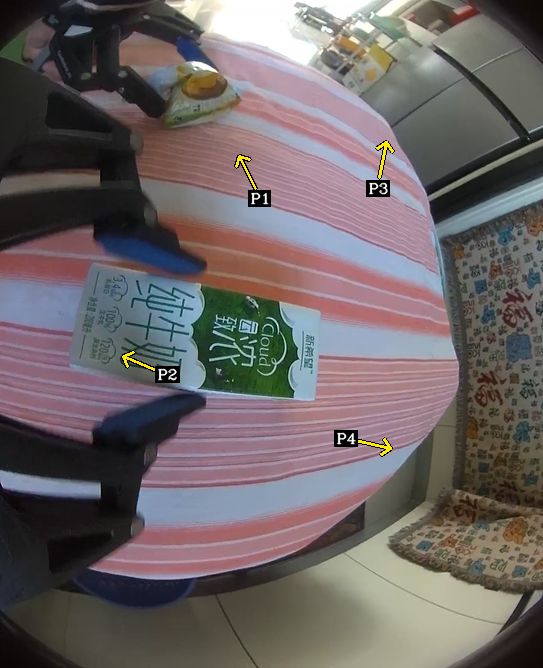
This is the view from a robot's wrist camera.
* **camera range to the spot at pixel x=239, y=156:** 6.6 inches.
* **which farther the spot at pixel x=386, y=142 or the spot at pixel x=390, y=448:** The spot at pixel x=386, y=142.
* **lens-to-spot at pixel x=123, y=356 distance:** 3.7 inches.
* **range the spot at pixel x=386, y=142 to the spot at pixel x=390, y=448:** 15.6 inches.
